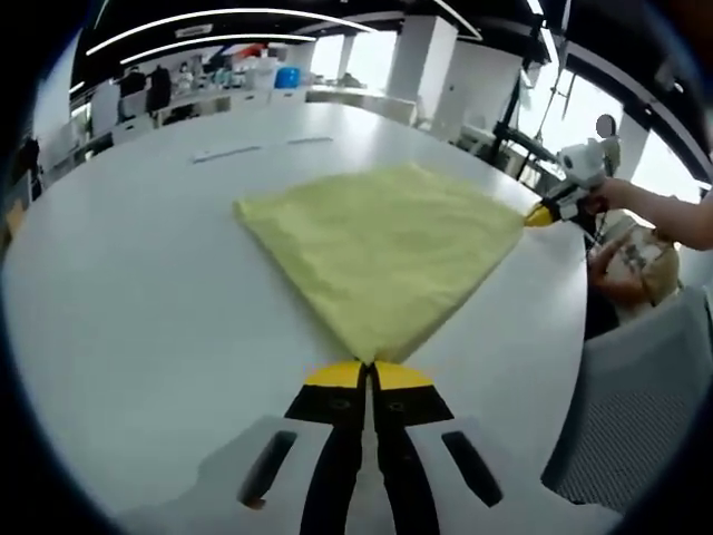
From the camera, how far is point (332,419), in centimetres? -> around 6.4 cm
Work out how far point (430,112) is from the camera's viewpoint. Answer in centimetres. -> around 364.3 cm
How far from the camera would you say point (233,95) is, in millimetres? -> around 1464 mm
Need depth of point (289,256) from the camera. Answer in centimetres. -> around 18.3 cm
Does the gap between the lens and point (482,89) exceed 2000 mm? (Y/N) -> Y
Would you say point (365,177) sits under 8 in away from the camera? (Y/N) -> N
